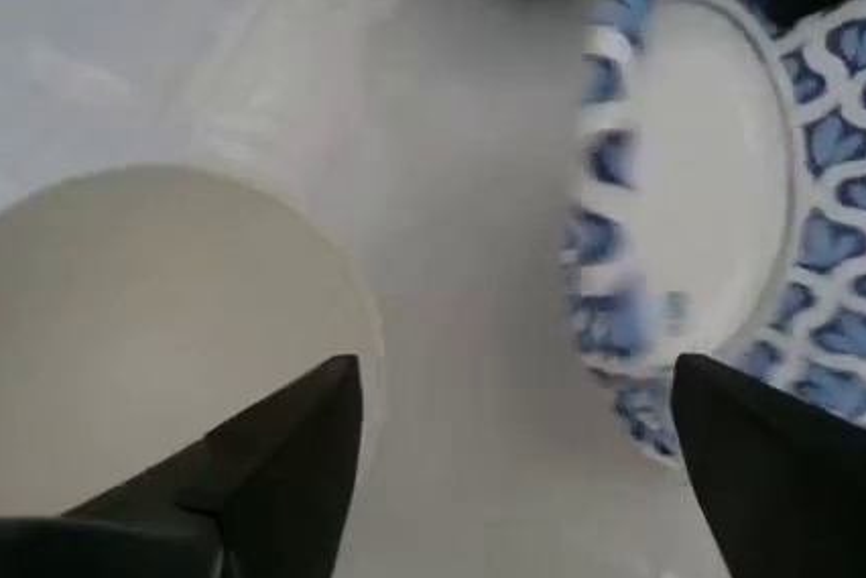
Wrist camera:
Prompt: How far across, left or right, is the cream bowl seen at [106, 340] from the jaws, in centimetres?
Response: 16.3 centimetres to the left

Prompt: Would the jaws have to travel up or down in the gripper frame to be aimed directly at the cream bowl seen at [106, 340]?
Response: down

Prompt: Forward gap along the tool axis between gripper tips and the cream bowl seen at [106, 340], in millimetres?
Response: 159 millimetres

